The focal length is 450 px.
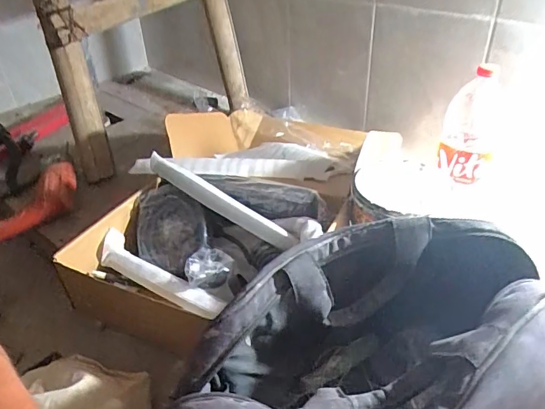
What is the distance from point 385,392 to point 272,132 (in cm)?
77.9

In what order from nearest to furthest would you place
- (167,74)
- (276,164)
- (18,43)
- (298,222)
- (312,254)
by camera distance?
(312,254) → (298,222) → (276,164) → (18,43) → (167,74)

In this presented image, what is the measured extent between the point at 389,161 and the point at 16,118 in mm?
1167

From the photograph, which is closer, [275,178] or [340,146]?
[275,178]

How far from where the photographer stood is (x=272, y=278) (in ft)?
1.362

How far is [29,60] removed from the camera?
1.351 m

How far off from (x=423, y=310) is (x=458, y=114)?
0.452 metres

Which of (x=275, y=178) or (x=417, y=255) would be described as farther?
(x=275, y=178)

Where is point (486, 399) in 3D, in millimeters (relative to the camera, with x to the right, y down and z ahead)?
(139, 127, 292)

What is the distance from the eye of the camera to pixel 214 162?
2.767 ft

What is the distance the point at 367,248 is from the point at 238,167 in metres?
0.387

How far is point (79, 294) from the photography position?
2.158 ft

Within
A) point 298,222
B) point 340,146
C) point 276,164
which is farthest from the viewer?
point 340,146

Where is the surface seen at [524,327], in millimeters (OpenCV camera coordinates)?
(188, 92, 334)

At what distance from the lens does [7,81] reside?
135.8 centimetres

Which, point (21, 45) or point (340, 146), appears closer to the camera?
point (340, 146)

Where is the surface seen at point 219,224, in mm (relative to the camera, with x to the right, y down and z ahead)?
(-89, 34, 764)

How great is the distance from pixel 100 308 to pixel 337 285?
1.203 feet

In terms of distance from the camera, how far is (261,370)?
43.4cm

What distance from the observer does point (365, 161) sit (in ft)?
2.450

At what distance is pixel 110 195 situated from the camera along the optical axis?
3.355 feet

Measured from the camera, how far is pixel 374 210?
0.669 m

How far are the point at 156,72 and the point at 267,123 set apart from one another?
76.1cm
